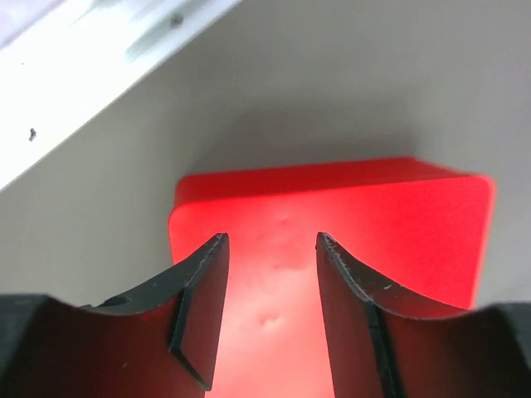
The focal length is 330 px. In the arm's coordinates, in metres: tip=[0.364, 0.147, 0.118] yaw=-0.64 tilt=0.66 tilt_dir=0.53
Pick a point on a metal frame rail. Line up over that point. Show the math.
Metal frame rail: at (99, 58)
Where the gripper would land: (256, 220)
Gap right in the image ≈ -0.084 m
Gap up in the image ≈ 0.093 m
Image right, in the arm's axes = (cos(yaw), sin(yaw)) = (cos(-0.64), sin(-0.64)) = (0.802, -0.597)
Image up, in the arm's axes = (-sin(yaw), cos(yaw)) = (0.597, 0.802)
Move = gap right × image right + gap up × image up = -0.084 × (0.802, -0.597) + 0.093 × (0.597, 0.802) = (-0.012, 0.125) m
Target = tip + move = (0.364, 0.147) + (-0.012, 0.125) = (0.352, 0.272) m
Length of the move = √((-0.012)² + 0.125²) = 0.126 m
Lined up before the move (within 0.02 m)? 0.126 ≥ 0.02, so no
